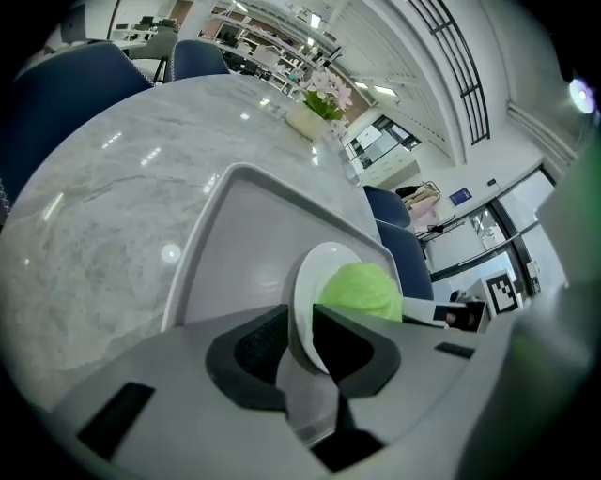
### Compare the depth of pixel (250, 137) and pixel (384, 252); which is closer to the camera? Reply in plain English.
That would be pixel (250, 137).

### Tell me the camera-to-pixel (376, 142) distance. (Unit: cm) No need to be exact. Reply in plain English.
Depth: 424 cm.

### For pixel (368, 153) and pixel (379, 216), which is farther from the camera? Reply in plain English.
Probably pixel (368, 153).

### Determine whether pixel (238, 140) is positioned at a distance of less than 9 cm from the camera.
no

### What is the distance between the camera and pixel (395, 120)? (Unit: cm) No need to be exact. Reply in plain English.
Its depth is about 382 cm.

